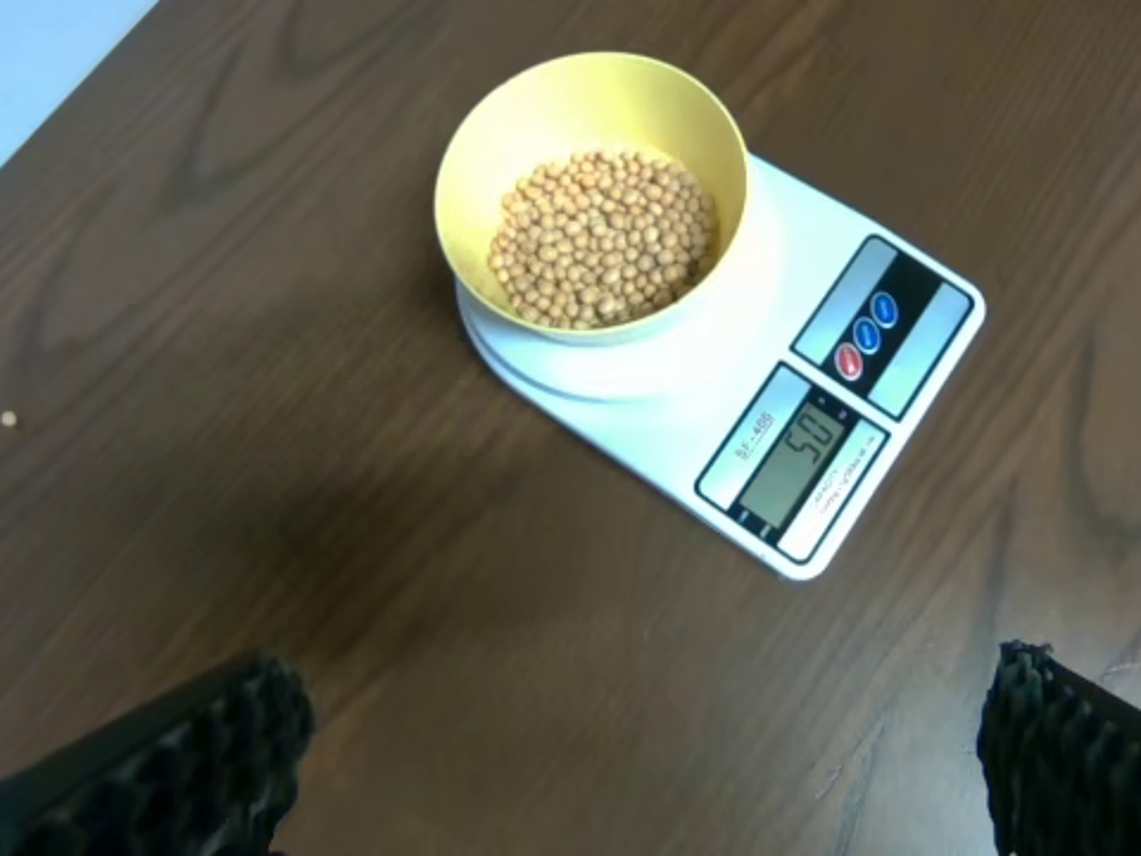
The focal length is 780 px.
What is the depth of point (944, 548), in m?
0.316
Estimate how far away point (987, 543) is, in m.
0.315
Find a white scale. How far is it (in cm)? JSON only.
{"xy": [757, 407], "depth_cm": 31.9}
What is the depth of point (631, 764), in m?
0.300
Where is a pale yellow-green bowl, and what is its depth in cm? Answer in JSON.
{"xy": [588, 103], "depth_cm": 31.8}
